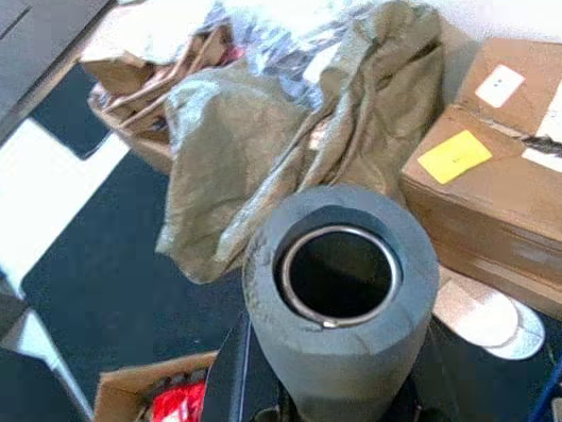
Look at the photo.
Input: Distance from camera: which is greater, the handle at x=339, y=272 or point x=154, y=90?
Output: Point x=154, y=90.
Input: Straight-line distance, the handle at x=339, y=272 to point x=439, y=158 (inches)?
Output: Roughly 26.5 inches in a straight line.
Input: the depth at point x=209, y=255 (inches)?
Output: The depth is 31.1 inches.
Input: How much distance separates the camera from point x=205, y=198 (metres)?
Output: I'd estimate 0.747 metres.
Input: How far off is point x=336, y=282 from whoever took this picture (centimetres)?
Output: About 6.9 centimetres from the camera.
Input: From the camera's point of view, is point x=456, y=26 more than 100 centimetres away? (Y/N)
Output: N
